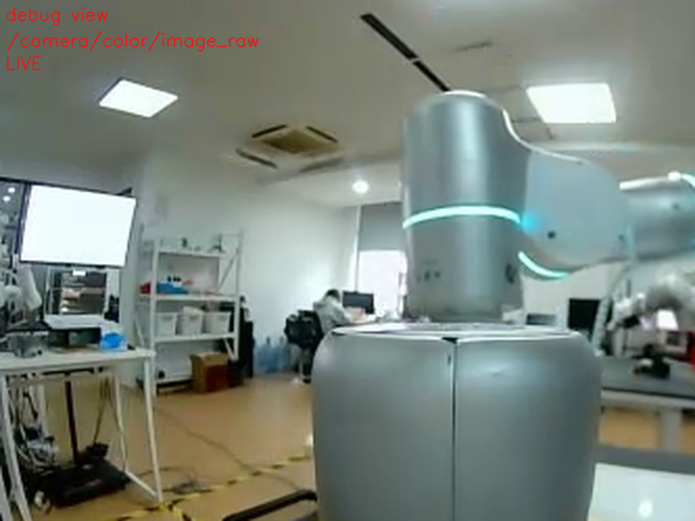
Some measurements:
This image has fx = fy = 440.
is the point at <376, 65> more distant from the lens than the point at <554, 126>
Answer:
No
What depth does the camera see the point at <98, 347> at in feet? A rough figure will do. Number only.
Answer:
6
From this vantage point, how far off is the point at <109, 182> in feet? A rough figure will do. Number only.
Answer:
17
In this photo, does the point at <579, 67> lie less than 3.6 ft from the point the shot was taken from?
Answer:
No
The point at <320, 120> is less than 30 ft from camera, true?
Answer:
Yes
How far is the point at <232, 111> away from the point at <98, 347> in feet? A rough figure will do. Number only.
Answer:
9
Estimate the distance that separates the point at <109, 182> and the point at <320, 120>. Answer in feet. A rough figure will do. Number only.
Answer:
10
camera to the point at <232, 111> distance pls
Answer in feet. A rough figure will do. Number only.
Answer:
12
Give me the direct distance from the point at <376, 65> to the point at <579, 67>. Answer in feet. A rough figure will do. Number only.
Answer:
4
